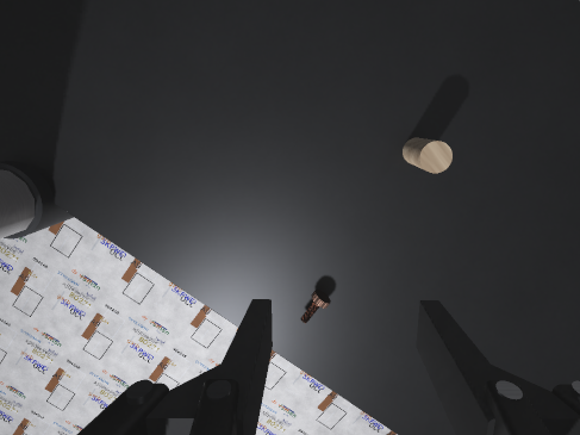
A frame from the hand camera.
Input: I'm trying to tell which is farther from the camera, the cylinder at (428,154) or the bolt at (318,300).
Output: I think the bolt.
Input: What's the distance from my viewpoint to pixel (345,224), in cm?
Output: 39.1 cm or so.
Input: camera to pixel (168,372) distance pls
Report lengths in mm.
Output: The depth is 1478 mm.
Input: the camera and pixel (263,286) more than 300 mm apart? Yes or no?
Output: yes
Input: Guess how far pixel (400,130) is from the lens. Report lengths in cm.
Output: Depth: 35.3 cm.
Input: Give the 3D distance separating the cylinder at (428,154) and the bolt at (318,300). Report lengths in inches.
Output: Best guess: 8.3 in.
